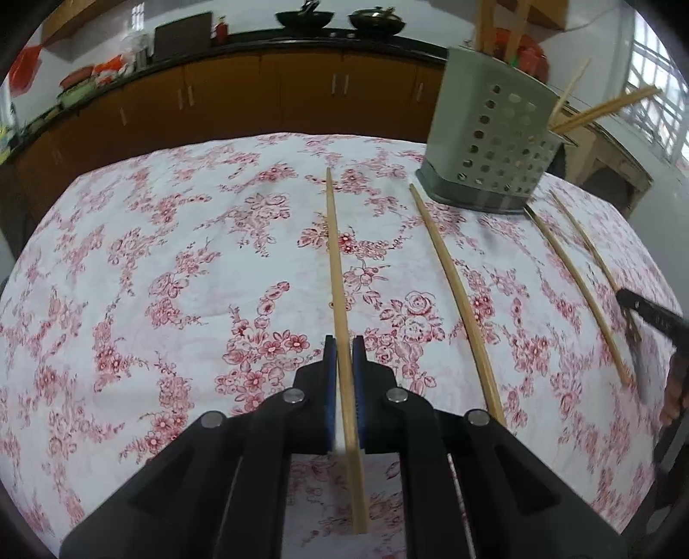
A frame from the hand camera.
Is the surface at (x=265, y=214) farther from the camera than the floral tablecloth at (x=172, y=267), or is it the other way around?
Of the surface at (x=265, y=214) and the floral tablecloth at (x=172, y=267), the more remote from the camera is the surface at (x=265, y=214).
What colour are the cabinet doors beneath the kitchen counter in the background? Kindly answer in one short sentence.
The cabinet doors are brown.
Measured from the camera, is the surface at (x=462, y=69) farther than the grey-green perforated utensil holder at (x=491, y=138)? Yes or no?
no
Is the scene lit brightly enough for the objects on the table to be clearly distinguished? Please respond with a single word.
Yes
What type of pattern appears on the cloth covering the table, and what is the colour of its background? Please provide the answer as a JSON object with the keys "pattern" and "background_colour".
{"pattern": "floral", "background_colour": "white"}
